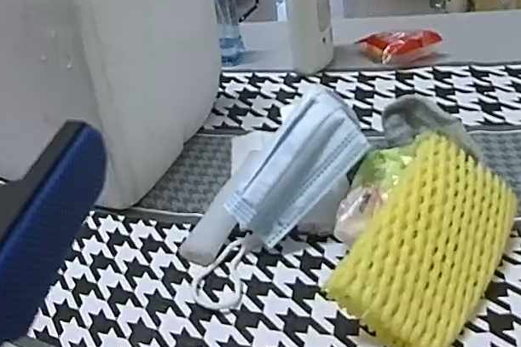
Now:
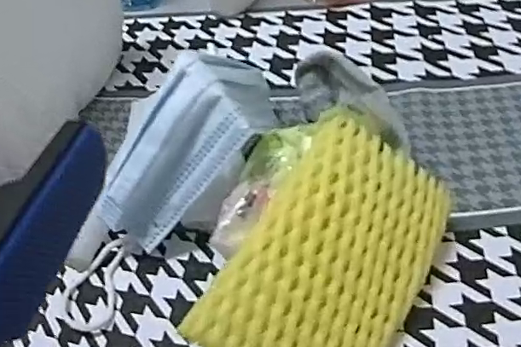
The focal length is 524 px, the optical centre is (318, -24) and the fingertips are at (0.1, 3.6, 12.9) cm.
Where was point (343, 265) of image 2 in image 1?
[445, 240]
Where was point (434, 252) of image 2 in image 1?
[506, 241]
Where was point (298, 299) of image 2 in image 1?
[414, 262]
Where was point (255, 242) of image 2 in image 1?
[383, 219]
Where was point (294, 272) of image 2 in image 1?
[411, 242]
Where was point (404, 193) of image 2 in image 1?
[485, 192]
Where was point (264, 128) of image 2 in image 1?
[370, 149]
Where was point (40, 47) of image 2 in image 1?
[165, 83]
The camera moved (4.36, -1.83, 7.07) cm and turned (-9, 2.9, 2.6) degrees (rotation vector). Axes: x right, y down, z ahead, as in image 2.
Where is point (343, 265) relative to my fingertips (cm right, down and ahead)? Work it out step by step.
Match in image 1: (445, 240)
Lens distortion: large, but it mostly cancels out here
Corrected for the turn = (445, 240) rotated by (9, -2.9, -2.6) degrees = (420, 137)
Shift in y = 137 - 265 = -128 px
Pixels from centre = 137 - (-24) = 161 px
Depth = (focal length × move down - pixels from centre × move ahead) / shift = (524 × (-1.83) - 161 × 7.07) / (-128) = (-958.92 - 1138.27) / (-128) = -2097.19 / (-128) = 16.4 cm
Right of the camera ≈ 0.9 cm
Down from the camera ≈ 10.2 cm
From the fingertips = (right, down, depth) - fingertips = (0.9, 10.2, 16.4) - (0.1, 3.6, 12.9) = (0.8, 6.6, 3.5) cm
If I closed now, would that point be between the fingertips? no
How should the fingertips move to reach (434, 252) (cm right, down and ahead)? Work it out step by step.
Match in image 1: (506, 241)
Lens distortion: too large to triangulate
Estimated depth ≈ 18.5 cm
Right of the camera ≈ 4.6 cm
Down from the camera ≈ 11.1 cm
From the fingertips = (right, down, depth) - fingertips = (4.6, 11.1, 18.5) - (0.1, 3.6, 12.9) = (4.5, 7.5, 5.6) cm
If I closed now, would that point be between the fingertips? no
